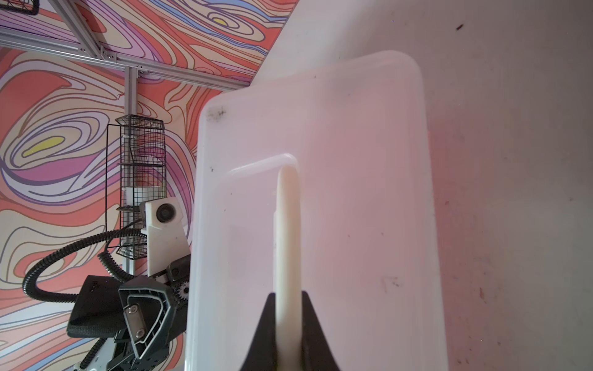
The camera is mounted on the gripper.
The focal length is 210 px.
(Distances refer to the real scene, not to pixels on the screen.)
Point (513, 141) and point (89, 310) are 0.404 meters apart.
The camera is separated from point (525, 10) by 0.127 meters.
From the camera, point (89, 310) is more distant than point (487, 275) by 0.088 meters.
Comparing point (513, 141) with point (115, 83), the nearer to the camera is point (513, 141).
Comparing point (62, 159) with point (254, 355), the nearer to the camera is point (254, 355).
